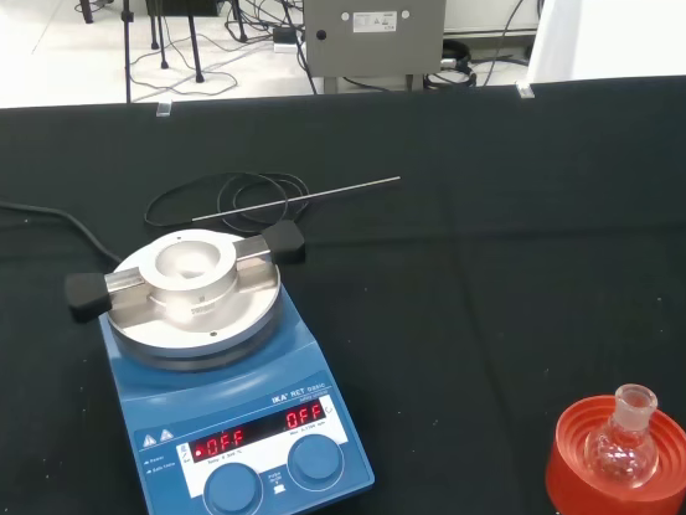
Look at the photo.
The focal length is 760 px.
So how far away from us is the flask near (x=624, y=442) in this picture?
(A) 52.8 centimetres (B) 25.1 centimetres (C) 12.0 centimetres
A
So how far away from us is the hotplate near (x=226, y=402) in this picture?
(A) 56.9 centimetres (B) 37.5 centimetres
A
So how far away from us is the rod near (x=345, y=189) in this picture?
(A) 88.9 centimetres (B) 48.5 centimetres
A
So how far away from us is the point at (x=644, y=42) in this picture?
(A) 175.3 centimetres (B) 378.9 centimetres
A
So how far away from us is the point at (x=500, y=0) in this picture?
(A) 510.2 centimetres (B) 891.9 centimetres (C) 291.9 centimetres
C
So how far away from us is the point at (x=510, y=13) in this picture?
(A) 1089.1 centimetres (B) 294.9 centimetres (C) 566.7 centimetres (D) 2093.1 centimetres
B
